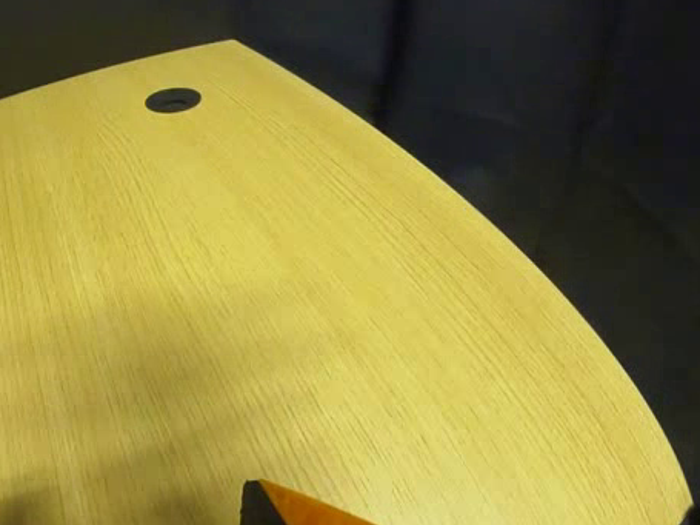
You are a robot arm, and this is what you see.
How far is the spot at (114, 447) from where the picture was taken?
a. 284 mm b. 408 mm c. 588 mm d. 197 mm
d. 197 mm
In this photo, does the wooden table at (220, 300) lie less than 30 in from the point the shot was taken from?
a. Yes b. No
a. Yes
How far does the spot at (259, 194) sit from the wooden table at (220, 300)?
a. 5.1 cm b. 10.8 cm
b. 10.8 cm
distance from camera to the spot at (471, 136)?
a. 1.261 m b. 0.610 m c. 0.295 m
b. 0.610 m
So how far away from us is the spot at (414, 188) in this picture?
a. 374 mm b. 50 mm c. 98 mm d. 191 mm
a. 374 mm
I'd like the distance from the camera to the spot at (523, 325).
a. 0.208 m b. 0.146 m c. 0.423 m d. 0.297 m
d. 0.297 m
